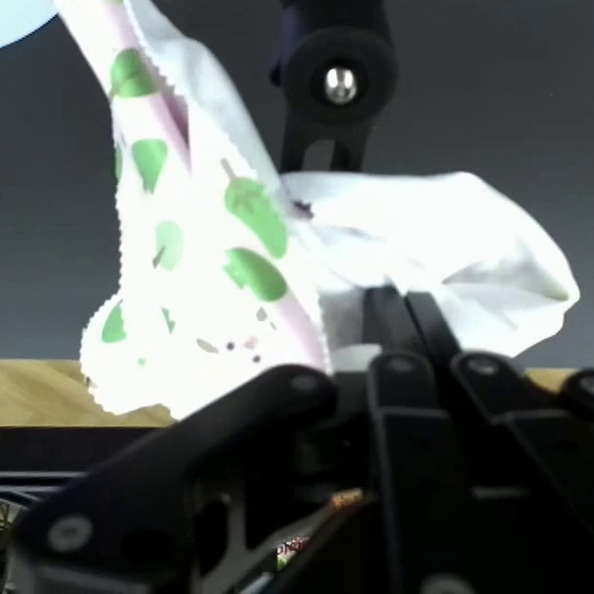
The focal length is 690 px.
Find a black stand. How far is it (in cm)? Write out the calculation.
Pixel: (339, 45)
Endpoints: (277, 59), (395, 52)
Apparent size = sqrt((395 - 277)^2 + (59 - 52)^2) = 118 px
Physical size ≈ 2.5 cm
Distance from the camera = focal length * physical size / apparent size = 690 * 2.5 / 118 = 14.6 cm
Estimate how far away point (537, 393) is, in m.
0.12
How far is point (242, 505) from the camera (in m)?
0.11
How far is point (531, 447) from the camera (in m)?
0.10
